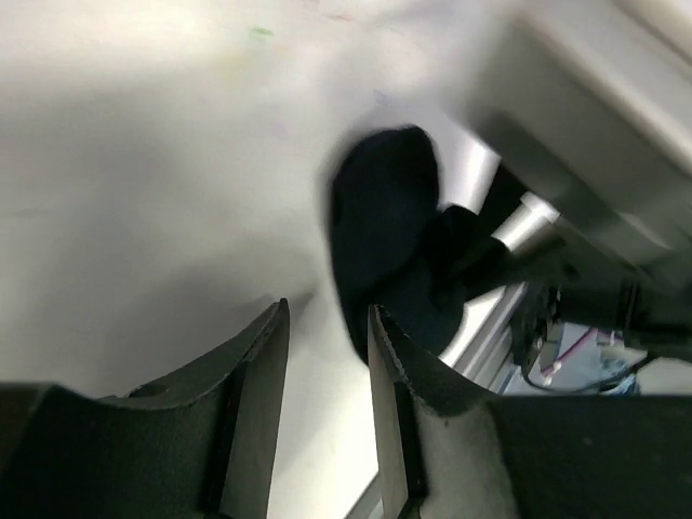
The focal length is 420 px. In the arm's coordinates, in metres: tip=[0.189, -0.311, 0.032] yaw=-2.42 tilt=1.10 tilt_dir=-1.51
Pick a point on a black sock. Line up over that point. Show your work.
Black sock: at (384, 216)
Going straight down, the gripper lands at: (285, 304)
Error right in the picture ~ 0.050 m
Error up in the picture ~ 0.034 m
Picture right, in the arm's axes = (cos(yaw), sin(yaw)) = (cos(-2.42), sin(-2.42)) = (-0.751, -0.661)
Picture up, in the arm's axes = (-sin(yaw), cos(yaw)) = (0.661, -0.751)
Move = error right * picture right + error up * picture up = 0.050 * (-0.751, -0.661) + 0.034 * (0.661, -0.751) = (-0.015, -0.059) m
Goal = tip + move = (0.189, -0.311) + (-0.015, -0.059) = (0.174, -0.370) m
Length of the move = sqrt((-0.015)**2 + (-0.059)**2) = 0.061 m
Lined up to begin with (within 0.02 m)? 0.061 >= 0.02, so no
